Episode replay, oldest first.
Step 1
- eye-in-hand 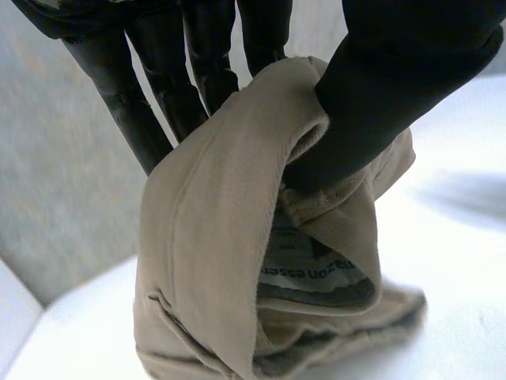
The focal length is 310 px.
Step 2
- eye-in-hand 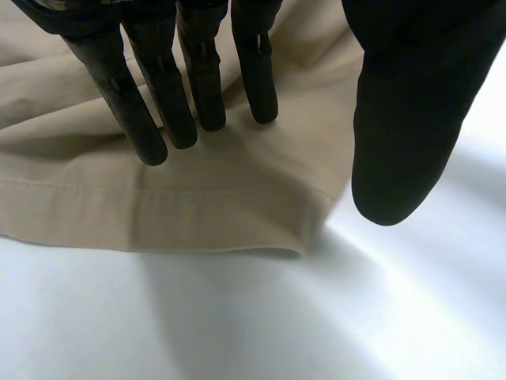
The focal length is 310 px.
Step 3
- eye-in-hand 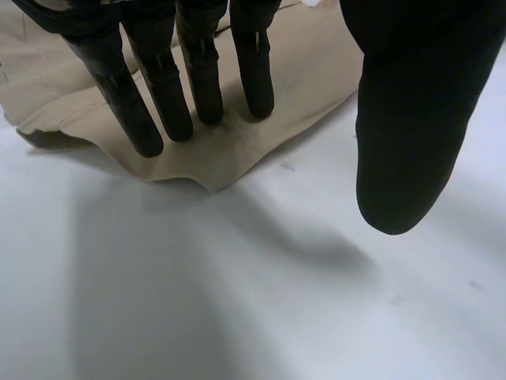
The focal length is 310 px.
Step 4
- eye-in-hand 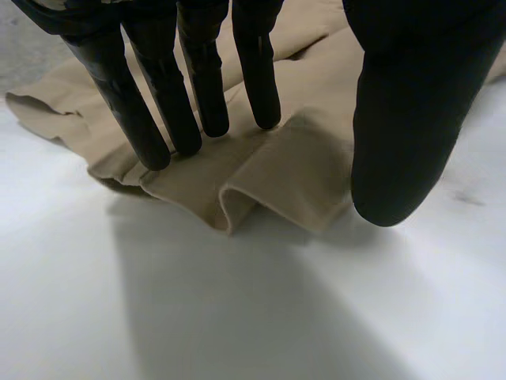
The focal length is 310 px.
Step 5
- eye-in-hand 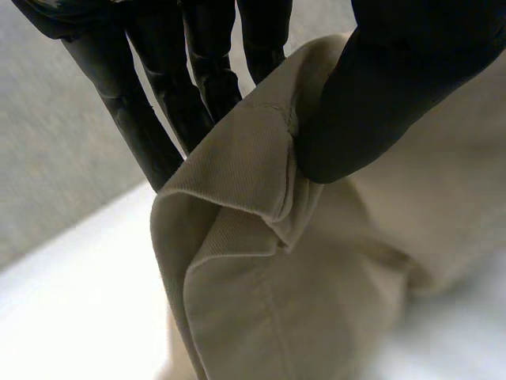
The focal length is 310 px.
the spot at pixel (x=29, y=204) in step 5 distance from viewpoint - 652 millimetres.
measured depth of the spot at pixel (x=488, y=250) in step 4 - 102 millimetres.
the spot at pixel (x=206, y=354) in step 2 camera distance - 132 millimetres.
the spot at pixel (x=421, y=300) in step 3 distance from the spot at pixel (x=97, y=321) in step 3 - 129 millimetres.
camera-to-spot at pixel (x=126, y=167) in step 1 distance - 677 millimetres.
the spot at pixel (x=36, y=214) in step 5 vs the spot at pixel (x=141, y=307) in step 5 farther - The spot at pixel (x=36, y=214) in step 5.
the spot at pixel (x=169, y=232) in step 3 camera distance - 147 millimetres.
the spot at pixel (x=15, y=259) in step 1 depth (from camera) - 657 millimetres.
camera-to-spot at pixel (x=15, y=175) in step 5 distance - 625 millimetres.
